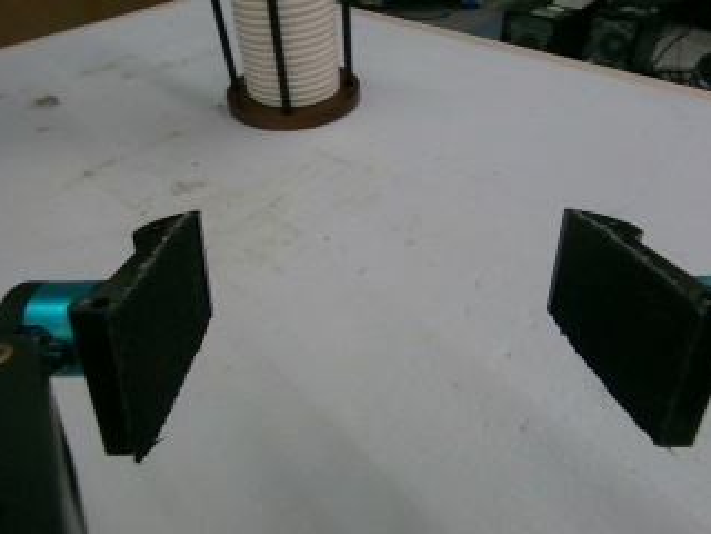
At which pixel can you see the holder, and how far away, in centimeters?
(292,103), 35.3 centimeters

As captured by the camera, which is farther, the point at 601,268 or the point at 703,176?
the point at 703,176

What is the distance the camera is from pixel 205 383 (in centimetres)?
19.7

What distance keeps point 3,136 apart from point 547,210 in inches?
15.66

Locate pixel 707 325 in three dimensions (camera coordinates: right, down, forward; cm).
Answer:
(5.1, 0.9, 7.1)

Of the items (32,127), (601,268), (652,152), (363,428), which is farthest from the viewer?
(32,127)

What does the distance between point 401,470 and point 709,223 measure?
22.1cm

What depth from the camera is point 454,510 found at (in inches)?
6.30

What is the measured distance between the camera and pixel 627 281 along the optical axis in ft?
0.284

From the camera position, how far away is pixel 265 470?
17.1 centimetres

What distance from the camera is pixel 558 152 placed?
322 mm

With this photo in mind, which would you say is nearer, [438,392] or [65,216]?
[438,392]

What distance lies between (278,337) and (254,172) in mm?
140

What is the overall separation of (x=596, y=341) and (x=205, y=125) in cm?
33.7

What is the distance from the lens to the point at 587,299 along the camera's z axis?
9.9 centimetres

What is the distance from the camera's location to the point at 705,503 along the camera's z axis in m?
0.161

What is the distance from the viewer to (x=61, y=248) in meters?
0.263

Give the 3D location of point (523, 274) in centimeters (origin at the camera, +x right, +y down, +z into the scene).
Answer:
(8.2, 0.4, 23.9)
